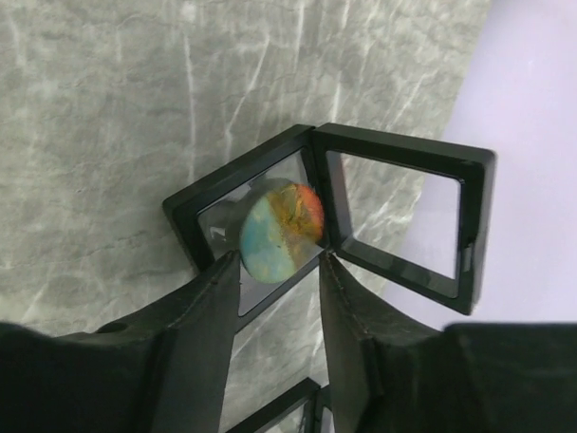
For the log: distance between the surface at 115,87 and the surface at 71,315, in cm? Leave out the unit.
7.6
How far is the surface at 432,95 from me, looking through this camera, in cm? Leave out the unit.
22.4
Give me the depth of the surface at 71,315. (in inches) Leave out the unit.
4.9
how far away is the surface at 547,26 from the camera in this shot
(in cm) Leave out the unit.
25.4
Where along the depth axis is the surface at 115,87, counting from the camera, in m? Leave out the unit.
0.110
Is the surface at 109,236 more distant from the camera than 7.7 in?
No
